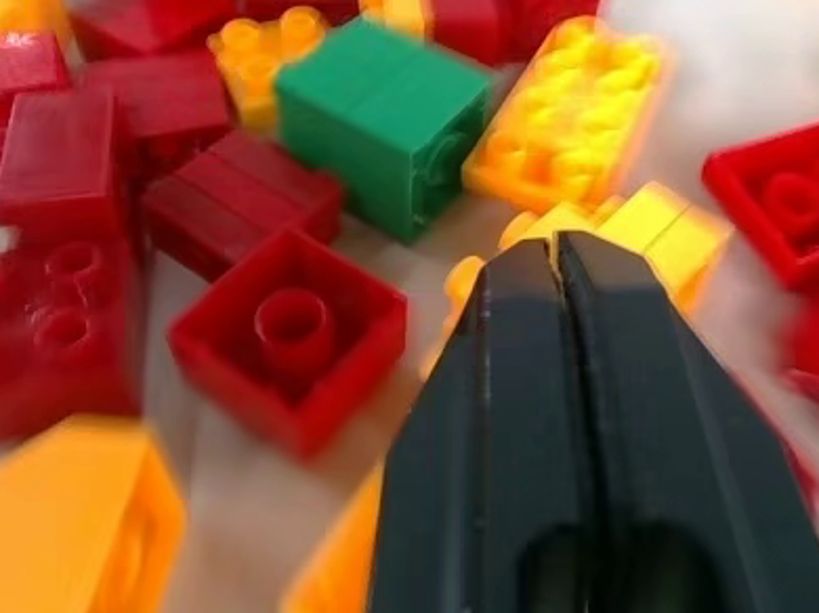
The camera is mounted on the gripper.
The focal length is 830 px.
Question: Can you estimate how wide the green block located at [385, 122] actually is? Measure in cm. Number only.
Answer: 4.2

Question: Along the viewing direction, how far away is the green block located at [385, 122]? Measure in cm. Number only.
Answer: 16.3

